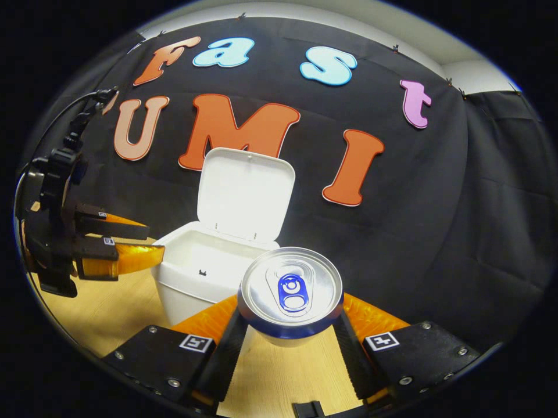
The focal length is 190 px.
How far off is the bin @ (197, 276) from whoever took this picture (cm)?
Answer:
approximately 20.5 centimeters
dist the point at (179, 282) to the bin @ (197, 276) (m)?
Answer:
approximately 0.035 meters
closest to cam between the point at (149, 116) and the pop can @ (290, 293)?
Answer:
the pop can @ (290, 293)
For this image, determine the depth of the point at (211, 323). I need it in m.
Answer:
approximately 0.088 meters
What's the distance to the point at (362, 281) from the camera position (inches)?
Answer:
approximately 27.0 inches
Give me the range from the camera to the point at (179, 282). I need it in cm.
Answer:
approximately 20.7 centimeters
